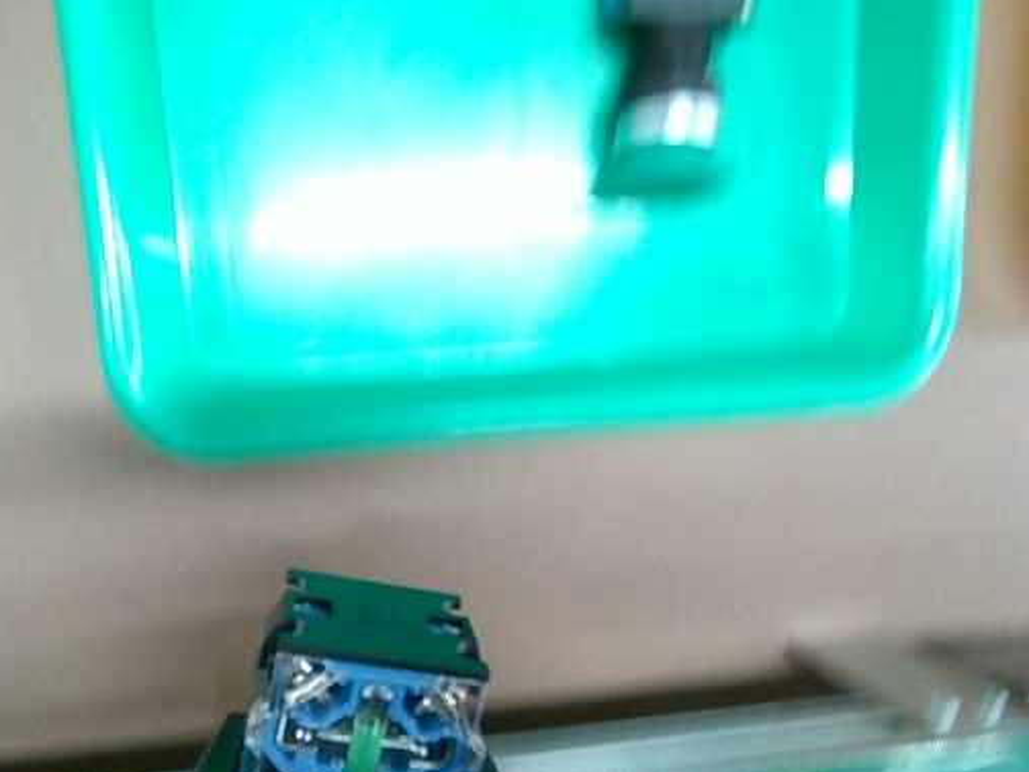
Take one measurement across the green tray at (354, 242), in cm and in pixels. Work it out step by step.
Real size ≈ 25.3 cm
Edge pixels: (86, 220), (960, 220)
Apparent size = 960 - 86 = 874 px
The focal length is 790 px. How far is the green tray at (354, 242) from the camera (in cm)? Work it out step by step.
Distance from the camera = focal length · real size / apparent size = 790 · 25.3 / 874 = 22.9 cm
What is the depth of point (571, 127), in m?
0.243
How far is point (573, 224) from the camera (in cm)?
24.8
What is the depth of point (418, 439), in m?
0.232
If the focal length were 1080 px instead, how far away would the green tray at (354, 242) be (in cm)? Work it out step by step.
Distance from the camera = focal length · real size / apparent size = 1080 · 25.3 / 874 = 31.3 cm
